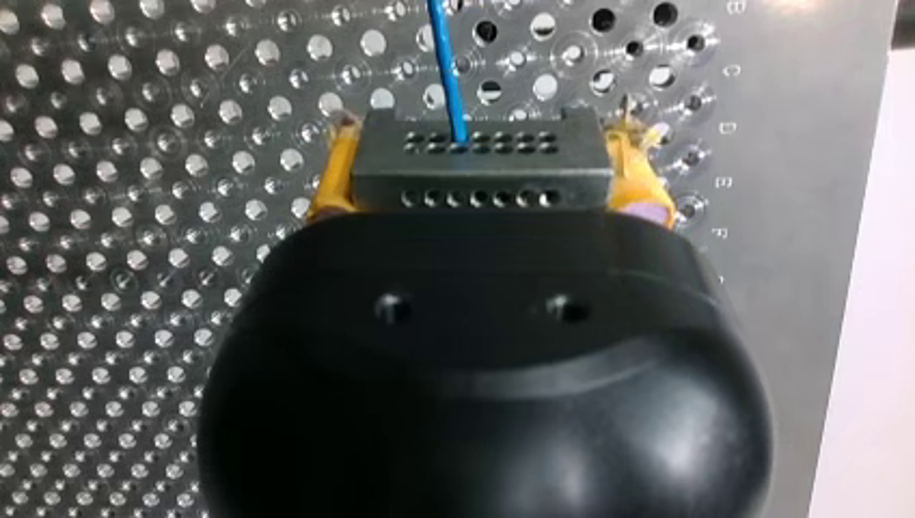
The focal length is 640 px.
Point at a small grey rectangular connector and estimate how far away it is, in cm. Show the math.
Position in the image: (531, 165)
Endpoints: (357, 158), (609, 158)
Size in the image = 609 - 357 = 252 px
Real size ≈ 4.7 cm
Depth = focal length · real size / size in the image = 640 · 4.7 / 252 = 11.9 cm
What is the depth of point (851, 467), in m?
0.302
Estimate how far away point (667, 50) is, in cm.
22.4
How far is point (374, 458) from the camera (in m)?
0.068
